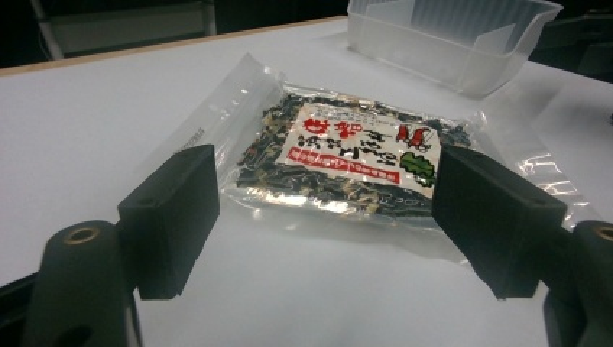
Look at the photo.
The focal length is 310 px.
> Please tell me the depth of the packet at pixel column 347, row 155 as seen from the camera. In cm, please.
about 22.7 cm
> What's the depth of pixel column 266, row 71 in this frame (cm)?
about 37.3 cm
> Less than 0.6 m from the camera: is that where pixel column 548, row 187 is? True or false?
true
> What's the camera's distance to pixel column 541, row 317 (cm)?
about 16.2 cm
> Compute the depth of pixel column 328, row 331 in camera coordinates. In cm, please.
about 14.6 cm
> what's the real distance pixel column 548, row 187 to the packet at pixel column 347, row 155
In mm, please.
about 168 mm
